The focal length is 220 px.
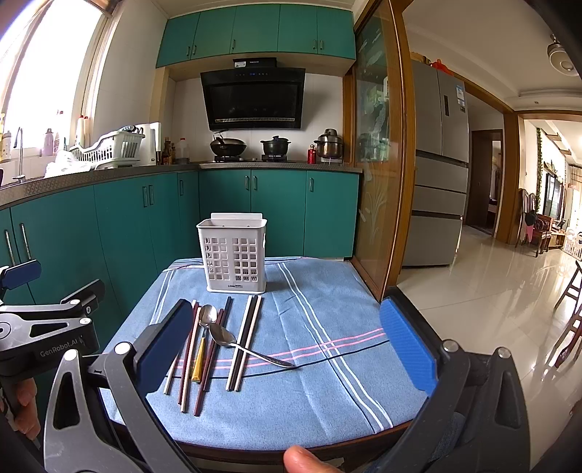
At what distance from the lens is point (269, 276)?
1.872 feet

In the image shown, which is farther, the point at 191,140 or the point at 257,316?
the point at 191,140

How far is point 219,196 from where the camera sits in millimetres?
1687

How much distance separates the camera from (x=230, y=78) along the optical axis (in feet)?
5.00

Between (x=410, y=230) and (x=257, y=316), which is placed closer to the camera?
(x=257, y=316)

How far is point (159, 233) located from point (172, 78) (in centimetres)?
177.5

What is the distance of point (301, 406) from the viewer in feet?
0.75

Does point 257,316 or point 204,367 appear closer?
point 204,367

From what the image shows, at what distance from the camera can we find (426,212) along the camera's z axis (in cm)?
162.5

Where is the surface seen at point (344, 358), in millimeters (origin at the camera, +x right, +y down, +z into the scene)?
(89, 195, 312)

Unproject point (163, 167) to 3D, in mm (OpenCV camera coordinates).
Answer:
(-695, -386, 1074)

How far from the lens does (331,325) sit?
1.302 ft

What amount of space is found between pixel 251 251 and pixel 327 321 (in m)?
0.21

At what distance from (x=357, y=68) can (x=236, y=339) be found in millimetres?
2212

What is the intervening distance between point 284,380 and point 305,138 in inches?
84.78

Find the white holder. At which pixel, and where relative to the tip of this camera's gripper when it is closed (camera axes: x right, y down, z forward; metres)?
[235,262], offset (-0.115, 0.019, 0.342)

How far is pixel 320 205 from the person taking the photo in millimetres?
1745

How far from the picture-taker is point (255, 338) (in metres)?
0.36
